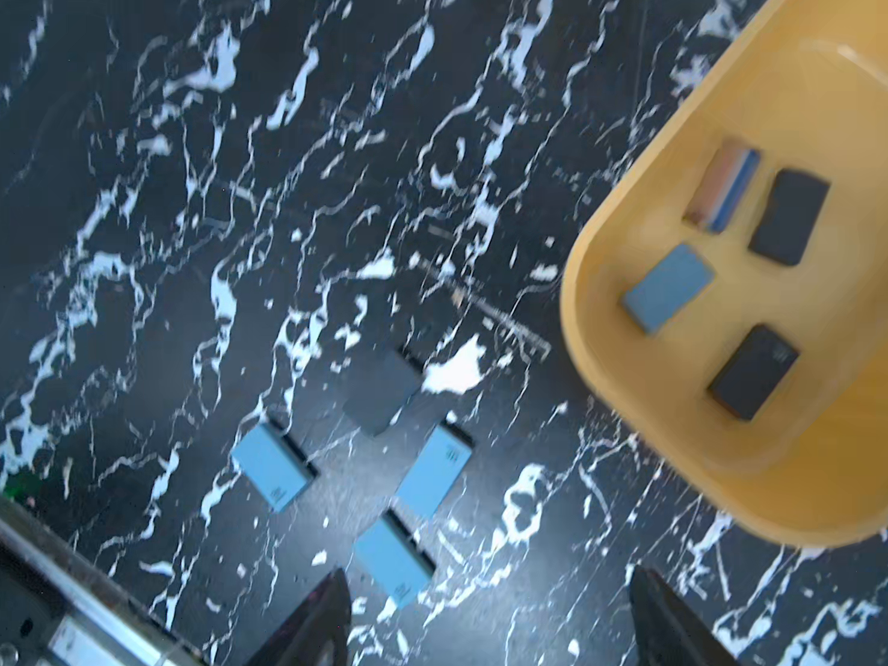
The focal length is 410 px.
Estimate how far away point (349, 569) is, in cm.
23.9
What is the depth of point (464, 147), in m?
0.242
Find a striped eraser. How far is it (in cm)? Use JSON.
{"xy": [733, 166], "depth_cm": 21.4}
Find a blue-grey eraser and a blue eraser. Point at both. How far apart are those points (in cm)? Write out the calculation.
Blue-grey eraser: pixel (680, 276), depth ≈ 21.8 cm
Blue eraser: pixel (428, 482), depth ≈ 22.7 cm
Offset across the image ≈ 17.4 cm
Depth offset = 22.7 - 21.8 = 0.9 cm
Distance = √(offset across the image² + depth offset²) = √(17.4² + 0.9²) = 17.4 cm
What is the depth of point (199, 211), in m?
0.252
